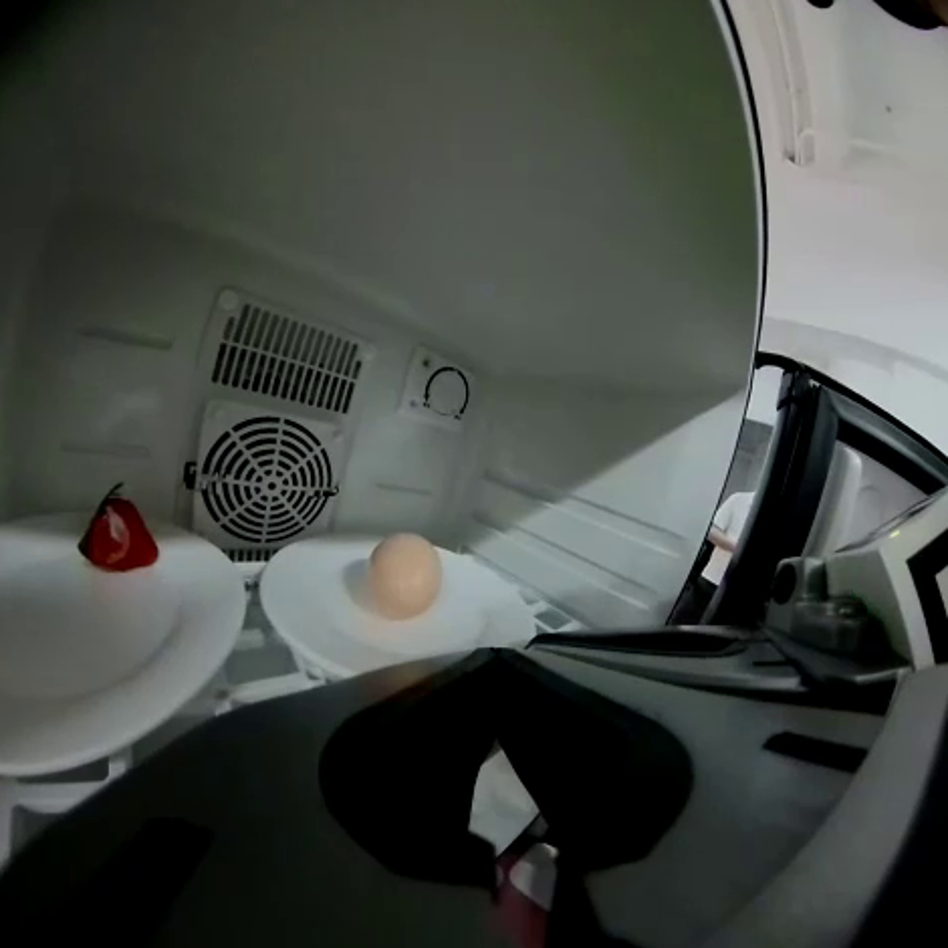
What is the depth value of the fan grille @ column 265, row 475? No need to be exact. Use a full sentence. The estimated depth of the fan grille @ column 265, row 475 from the camera is 15 centimeters.
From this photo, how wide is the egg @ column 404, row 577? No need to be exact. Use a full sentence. For the egg @ column 404, row 577, the width is 4 centimeters.
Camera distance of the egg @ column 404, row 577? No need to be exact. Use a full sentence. From the viewpoint of this photo, the egg @ column 404, row 577 is 14 centimeters away.
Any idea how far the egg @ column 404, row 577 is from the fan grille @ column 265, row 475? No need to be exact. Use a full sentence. The distance of the egg @ column 404, row 577 from the fan grille @ column 265, row 475 is about 11 centimeters.
